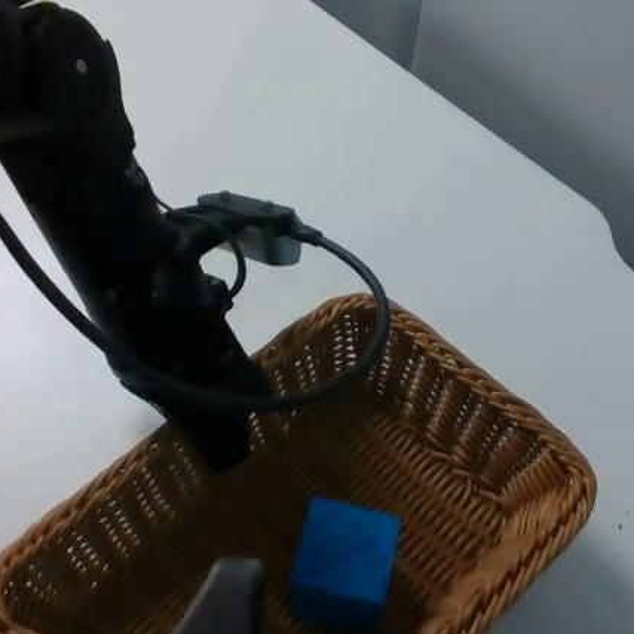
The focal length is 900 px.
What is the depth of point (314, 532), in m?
0.47
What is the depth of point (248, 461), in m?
0.55
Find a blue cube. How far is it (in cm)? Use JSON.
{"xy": [346, 564], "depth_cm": 46.2}
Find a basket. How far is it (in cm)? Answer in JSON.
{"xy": [496, 417], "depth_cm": 52.4}
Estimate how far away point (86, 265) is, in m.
0.41
